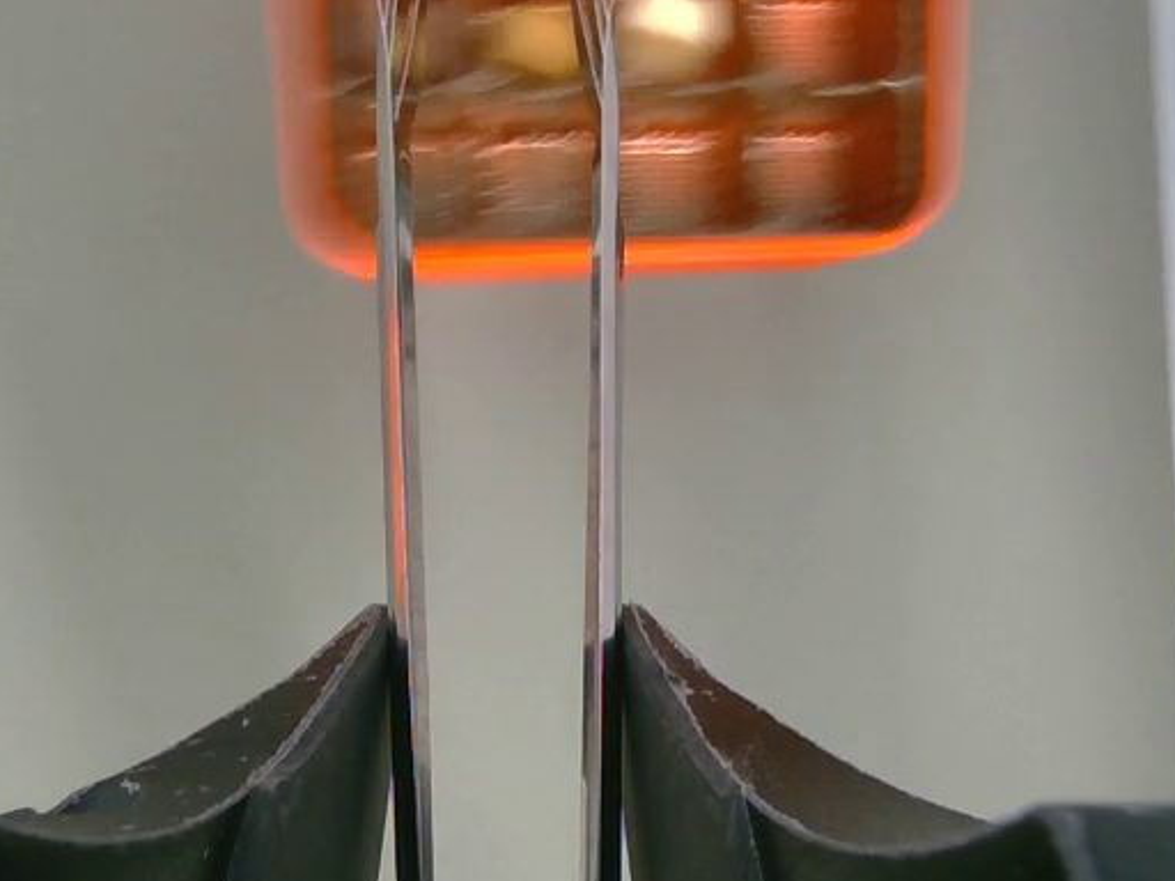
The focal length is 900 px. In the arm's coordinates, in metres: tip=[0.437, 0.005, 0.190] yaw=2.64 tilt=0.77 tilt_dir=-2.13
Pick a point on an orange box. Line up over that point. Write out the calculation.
Orange box: pixel (806, 21)
Where the gripper would land: (482, 507)
Offset right in the image ≈ 0.094 m
Offset up in the image ≈ 0.149 m
Image right, in the arm's axes = (cos(yaw), sin(yaw)) = (cos(2.64), sin(2.64)) = (-0.877, 0.481)
Image up, in the arm's axes = (-sin(yaw), cos(yaw)) = (-0.481, -0.877)
Move = offset right × image right + offset up × image up = 0.094 × (-0.877, 0.481) + 0.149 × (-0.481, -0.877) = (-0.154, -0.085) m
Goal = tip + move = (0.437, 0.005) + (-0.154, -0.085) = (0.283, -0.080) m
Distance to move = √((-0.154)² + (-0.085)²) = 0.176 m
Lined up to begin with (within 0.02 m)? 0.176 ≥ 0.02, so no
